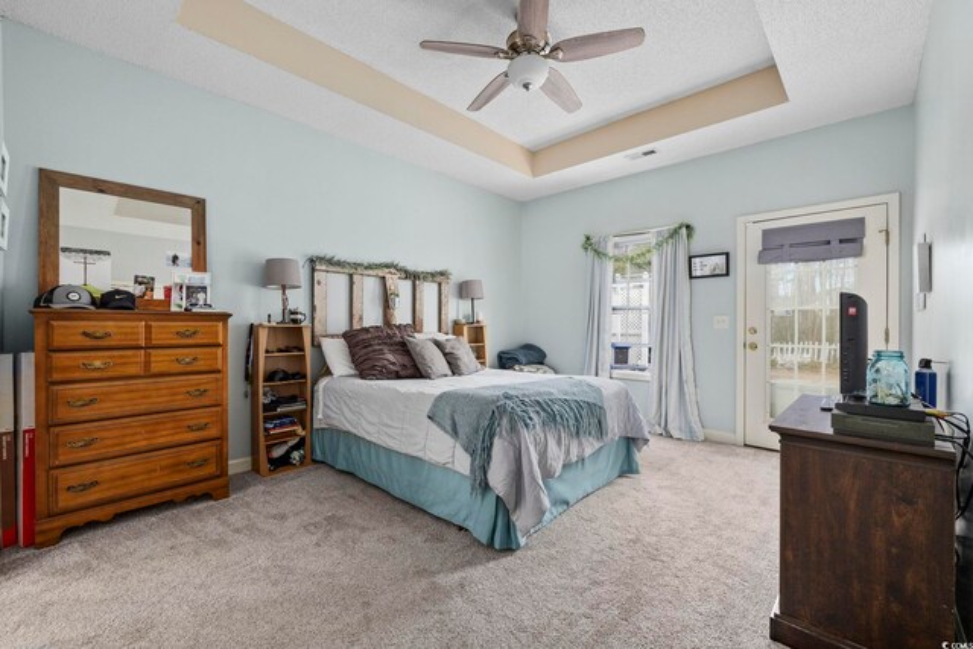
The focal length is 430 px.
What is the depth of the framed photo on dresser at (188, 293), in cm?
277.9
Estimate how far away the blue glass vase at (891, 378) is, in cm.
139.9
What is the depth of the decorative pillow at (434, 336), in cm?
414.3
